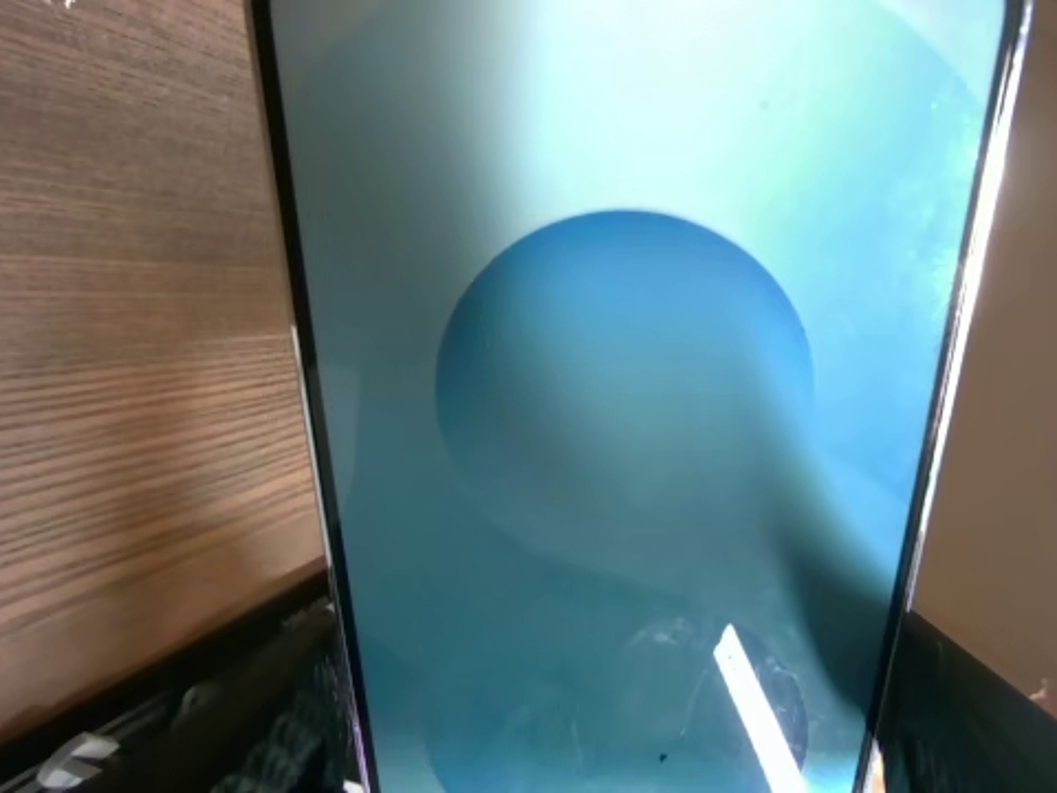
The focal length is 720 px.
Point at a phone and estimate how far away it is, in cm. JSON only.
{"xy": [637, 199], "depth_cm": 7.3}
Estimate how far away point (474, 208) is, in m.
0.07
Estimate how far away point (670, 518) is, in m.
0.09
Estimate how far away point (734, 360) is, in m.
0.08
